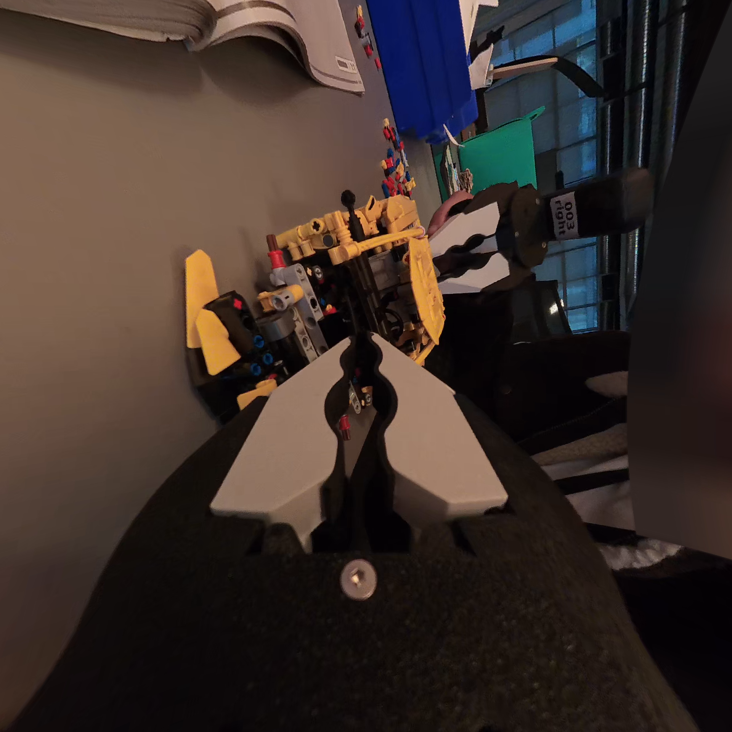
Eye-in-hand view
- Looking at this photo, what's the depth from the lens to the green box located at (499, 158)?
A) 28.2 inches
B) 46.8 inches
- B) 46.8 inches
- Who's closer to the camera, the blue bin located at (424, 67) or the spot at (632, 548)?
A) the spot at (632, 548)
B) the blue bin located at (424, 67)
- A) the spot at (632, 548)
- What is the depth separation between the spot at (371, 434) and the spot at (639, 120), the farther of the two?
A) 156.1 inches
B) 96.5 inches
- A) 156.1 inches
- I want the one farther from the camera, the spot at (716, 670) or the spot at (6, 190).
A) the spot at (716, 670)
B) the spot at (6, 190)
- A) the spot at (716, 670)
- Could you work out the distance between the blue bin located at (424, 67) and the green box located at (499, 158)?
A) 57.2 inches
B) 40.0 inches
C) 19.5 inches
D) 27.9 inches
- B) 40.0 inches
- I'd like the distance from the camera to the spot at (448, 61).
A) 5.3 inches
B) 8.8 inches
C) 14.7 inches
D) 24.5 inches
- C) 14.7 inches
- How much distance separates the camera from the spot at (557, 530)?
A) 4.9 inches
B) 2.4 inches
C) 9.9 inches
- B) 2.4 inches
